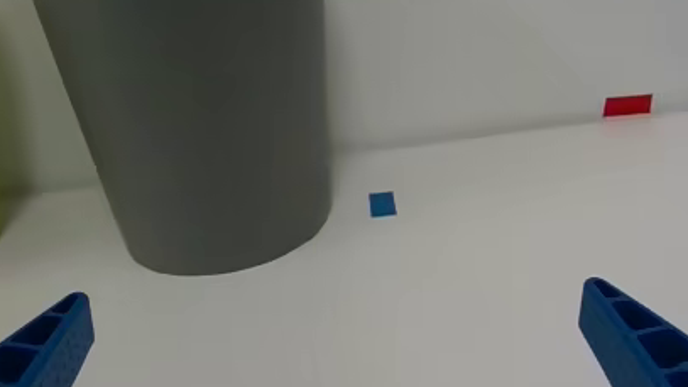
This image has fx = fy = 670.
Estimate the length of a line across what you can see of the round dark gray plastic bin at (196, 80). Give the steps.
Actual size ≈ 15.9 cm
Edges: (75, 109), (323, 75)
Apparent size = √((323 - 75)² + (109 - 75)²) = 250 px
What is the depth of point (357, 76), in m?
0.580
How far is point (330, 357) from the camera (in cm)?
34.8
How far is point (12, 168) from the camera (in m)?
0.591
